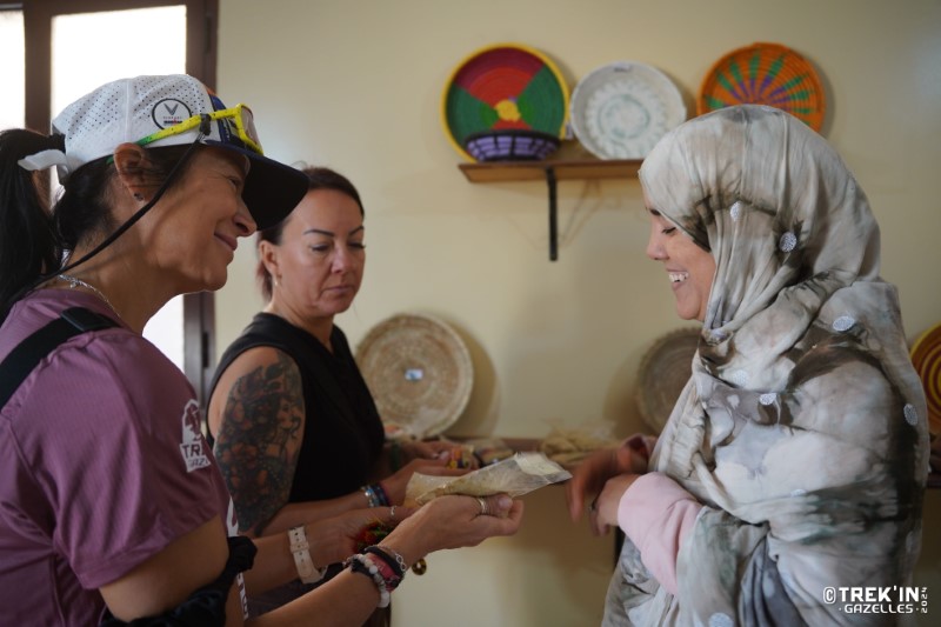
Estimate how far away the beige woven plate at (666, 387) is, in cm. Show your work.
Endpoints: (696, 326), (646, 426)
True size ≈ 38.3 cm
Size in the image = √((696 − 646)² + (426 − 326)²) = 112 px
Focal length ≈ 710 px
Depth = focal length × true size ÷ size in the image = 710 × 38.3 ÷ 112 = 242.8 cm
